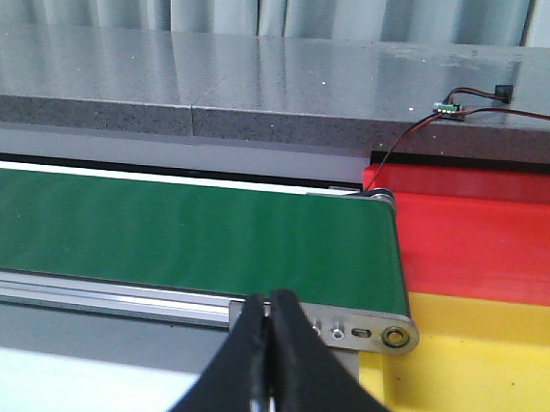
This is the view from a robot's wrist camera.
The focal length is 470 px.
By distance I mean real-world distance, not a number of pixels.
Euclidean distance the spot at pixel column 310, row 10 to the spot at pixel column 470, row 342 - 918 millimeters
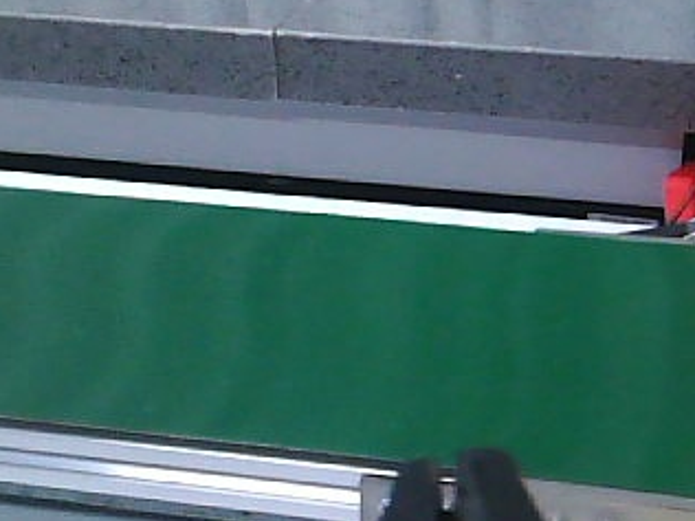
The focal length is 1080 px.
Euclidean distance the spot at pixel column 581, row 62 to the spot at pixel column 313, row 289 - 231 millimeters
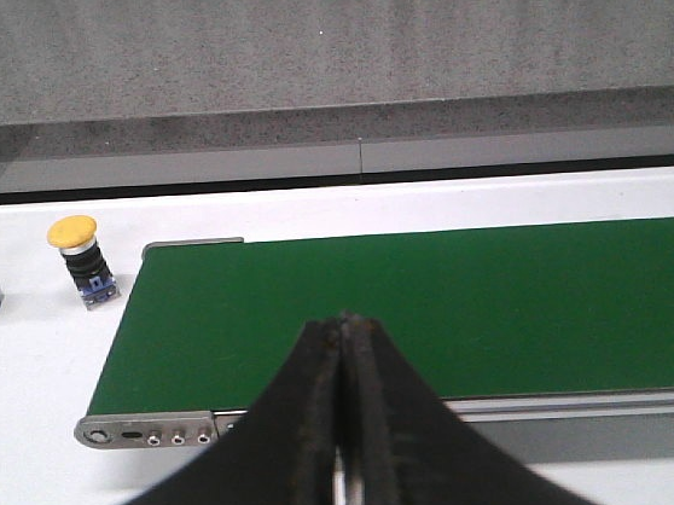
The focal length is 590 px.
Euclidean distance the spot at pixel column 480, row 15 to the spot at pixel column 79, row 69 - 472 millimeters
